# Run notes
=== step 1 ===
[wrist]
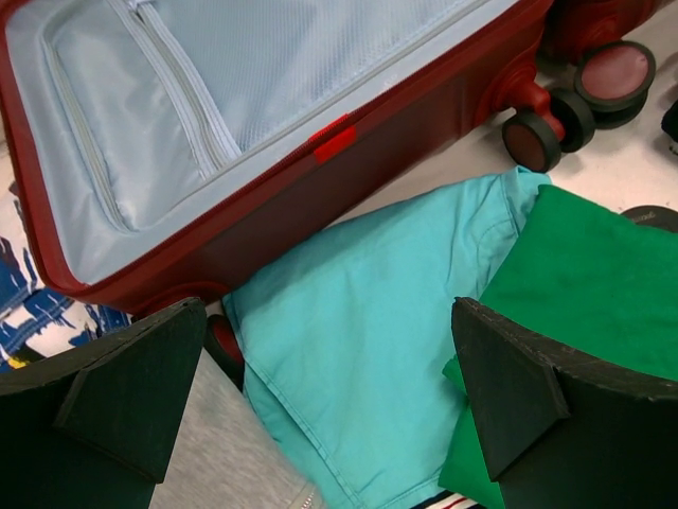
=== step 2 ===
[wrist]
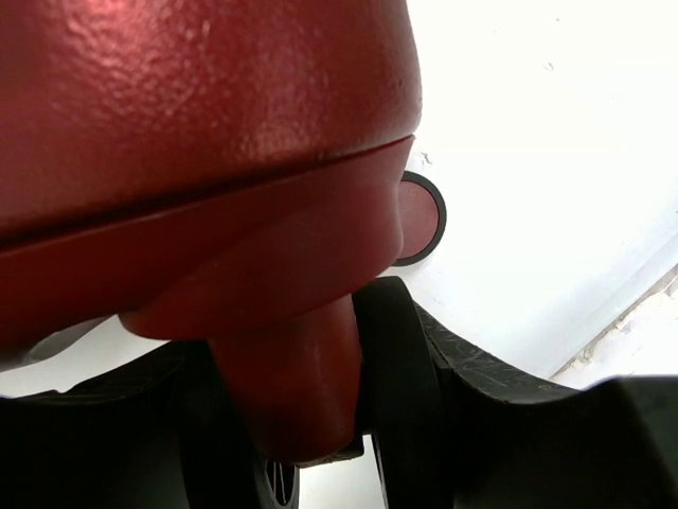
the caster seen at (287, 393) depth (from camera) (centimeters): 9
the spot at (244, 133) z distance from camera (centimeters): 6
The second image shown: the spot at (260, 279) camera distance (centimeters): 7
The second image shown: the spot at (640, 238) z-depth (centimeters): 28
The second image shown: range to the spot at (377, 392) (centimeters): 9
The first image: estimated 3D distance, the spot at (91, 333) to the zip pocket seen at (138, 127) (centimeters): 18
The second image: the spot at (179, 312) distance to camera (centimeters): 7
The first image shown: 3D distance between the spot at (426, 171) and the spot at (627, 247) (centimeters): 17
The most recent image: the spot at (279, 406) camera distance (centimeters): 9
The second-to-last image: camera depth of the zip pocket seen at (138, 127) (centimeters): 36
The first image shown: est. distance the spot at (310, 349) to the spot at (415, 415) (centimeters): 9
